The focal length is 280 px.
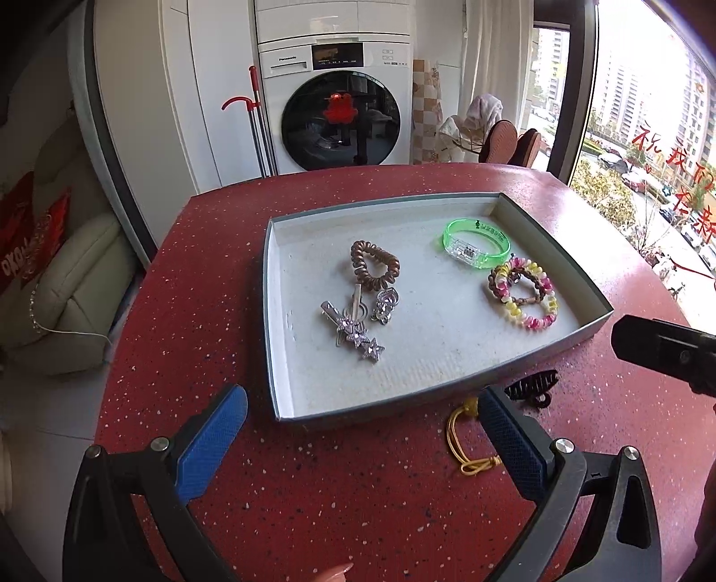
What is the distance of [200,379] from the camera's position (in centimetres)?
19.1

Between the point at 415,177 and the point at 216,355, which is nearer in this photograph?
the point at 216,355

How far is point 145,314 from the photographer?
9.37 inches

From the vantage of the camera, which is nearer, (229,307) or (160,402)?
(160,402)

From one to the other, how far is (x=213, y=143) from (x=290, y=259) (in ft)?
3.38

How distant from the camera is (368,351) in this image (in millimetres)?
195

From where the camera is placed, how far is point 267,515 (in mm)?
128

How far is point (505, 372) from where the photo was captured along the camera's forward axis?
167 mm

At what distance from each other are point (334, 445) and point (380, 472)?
0.03m

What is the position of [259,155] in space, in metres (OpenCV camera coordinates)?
(-0.351, -0.521, 0.809)

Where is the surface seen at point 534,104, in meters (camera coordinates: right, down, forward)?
(0.982, -1.148, 1.018)

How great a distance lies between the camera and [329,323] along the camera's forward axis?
0.22 metres

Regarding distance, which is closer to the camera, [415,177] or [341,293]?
[341,293]

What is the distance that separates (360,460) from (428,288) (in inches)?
6.00

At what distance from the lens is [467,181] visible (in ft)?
1.32

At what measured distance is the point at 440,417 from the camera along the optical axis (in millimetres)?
169

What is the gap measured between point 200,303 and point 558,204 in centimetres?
55.0
